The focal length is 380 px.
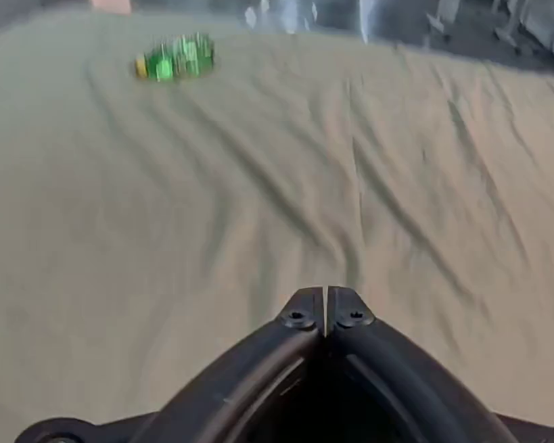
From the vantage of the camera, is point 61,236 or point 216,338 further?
point 61,236

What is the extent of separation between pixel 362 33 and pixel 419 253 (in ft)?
8.638

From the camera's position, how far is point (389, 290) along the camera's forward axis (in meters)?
0.358

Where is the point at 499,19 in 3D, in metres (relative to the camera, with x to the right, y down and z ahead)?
(2.668, -2.312, 3.614)

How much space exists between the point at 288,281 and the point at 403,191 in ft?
0.669

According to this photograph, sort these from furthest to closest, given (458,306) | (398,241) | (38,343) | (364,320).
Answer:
(398,241) > (458,306) > (38,343) > (364,320)

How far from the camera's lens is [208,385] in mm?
74

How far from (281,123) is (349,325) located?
49.9 cm

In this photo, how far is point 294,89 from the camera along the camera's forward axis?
25.59 inches

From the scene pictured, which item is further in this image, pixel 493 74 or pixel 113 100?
pixel 493 74

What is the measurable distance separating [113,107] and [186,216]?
0.884ft

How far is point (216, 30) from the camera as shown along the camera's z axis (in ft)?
2.850

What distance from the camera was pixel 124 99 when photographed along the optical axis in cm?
57.1

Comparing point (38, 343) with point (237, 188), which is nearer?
point (38, 343)

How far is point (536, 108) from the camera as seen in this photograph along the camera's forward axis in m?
0.703

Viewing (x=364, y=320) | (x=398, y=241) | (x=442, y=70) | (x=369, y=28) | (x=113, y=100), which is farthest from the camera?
(x=369, y=28)

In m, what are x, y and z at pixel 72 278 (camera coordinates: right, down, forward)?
(-0.190, 0.061, 0.334)

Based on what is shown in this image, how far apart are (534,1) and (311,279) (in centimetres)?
452.9

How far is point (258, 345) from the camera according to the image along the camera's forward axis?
87mm

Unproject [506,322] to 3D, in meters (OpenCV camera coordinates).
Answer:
(0.216, 0.111, 0.331)

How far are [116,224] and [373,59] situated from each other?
0.687 meters

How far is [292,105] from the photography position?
60.4 centimetres

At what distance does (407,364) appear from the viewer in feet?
0.247
